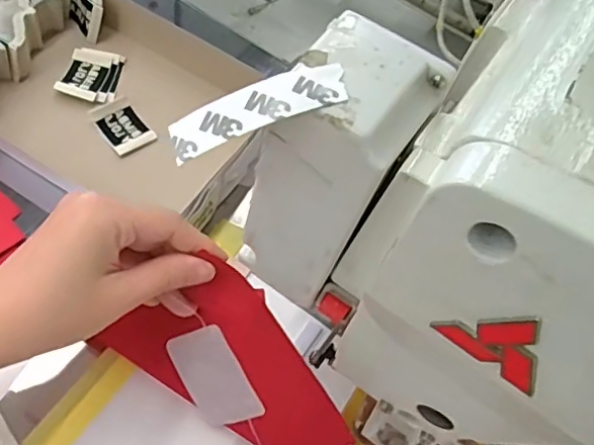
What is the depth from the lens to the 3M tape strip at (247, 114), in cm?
19.0
